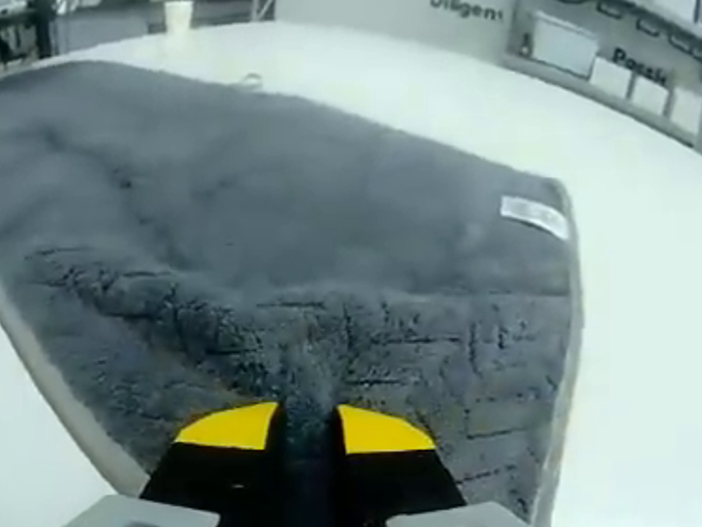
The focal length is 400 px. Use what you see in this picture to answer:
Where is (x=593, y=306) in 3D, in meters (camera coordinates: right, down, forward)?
(0.139, 0.027, 0.197)

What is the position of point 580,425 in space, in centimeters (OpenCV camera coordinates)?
(9.7, 6.8, 13.6)

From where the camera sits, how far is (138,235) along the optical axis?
176mm

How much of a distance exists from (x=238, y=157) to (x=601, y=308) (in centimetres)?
24.8

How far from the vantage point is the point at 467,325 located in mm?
161

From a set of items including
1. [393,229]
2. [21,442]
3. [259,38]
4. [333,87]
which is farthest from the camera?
[259,38]

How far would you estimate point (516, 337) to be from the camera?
160 mm

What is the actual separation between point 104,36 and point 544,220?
2.558 meters

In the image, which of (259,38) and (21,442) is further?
(259,38)

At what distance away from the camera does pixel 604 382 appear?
155 millimetres

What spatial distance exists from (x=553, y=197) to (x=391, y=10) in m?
2.617

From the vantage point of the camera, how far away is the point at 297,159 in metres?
0.263

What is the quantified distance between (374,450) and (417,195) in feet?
0.595

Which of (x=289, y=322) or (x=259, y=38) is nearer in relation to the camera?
(x=289, y=322)

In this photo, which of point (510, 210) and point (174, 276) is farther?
point (510, 210)

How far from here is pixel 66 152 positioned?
0.766ft

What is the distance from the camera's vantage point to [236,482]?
0.241ft

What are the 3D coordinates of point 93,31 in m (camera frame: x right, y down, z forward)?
(-1.532, -1.402, 1.748)

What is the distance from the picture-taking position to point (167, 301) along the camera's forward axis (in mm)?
141

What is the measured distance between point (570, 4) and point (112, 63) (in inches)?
100.40

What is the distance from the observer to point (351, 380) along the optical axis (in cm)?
13.4

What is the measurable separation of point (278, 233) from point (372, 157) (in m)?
0.119

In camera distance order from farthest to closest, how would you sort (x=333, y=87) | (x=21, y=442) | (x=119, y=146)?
(x=333, y=87), (x=119, y=146), (x=21, y=442)
